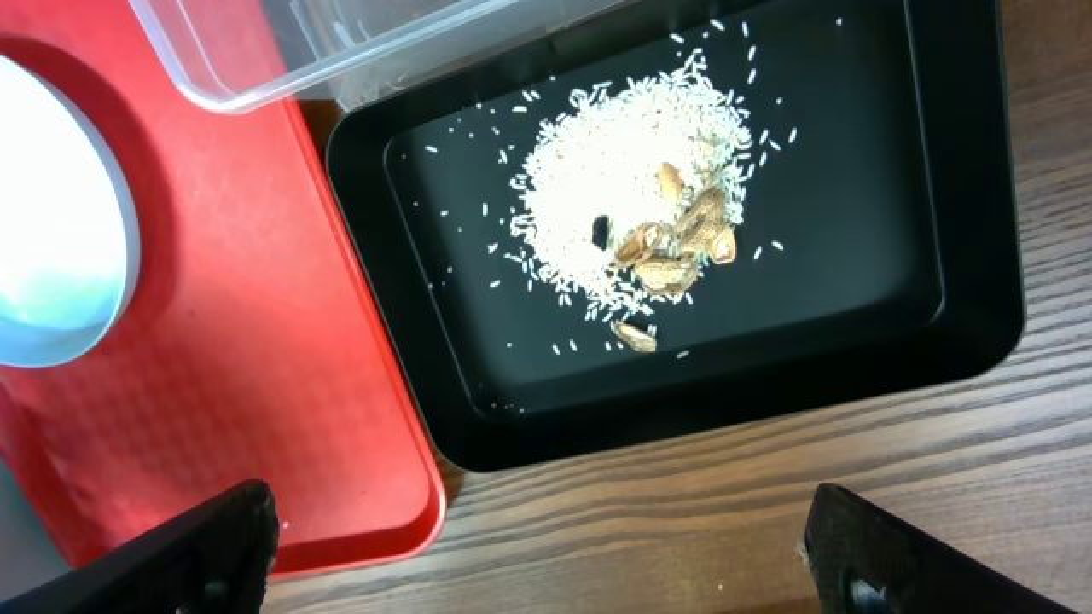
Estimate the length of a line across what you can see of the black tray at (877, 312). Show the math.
Actual size ≈ 27.2 cm
Opposite edges: (369, 277), (1006, 148)
Size in the image = √((1006 - 369)² + (277 - 148)²) = 650 px
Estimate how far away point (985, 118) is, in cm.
21.1
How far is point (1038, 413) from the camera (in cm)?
27.2
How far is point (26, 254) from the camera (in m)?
0.333
